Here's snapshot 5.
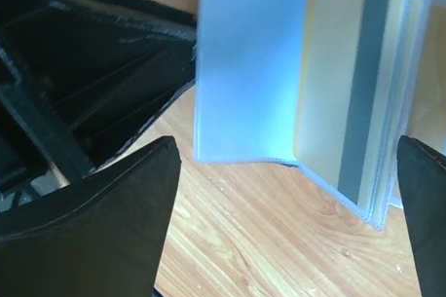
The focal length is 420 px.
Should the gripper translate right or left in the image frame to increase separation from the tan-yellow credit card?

left

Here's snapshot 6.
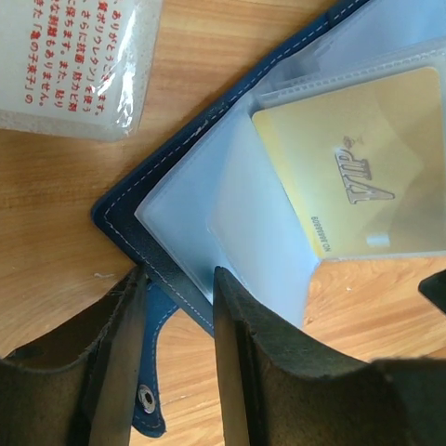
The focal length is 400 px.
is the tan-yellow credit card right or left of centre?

right

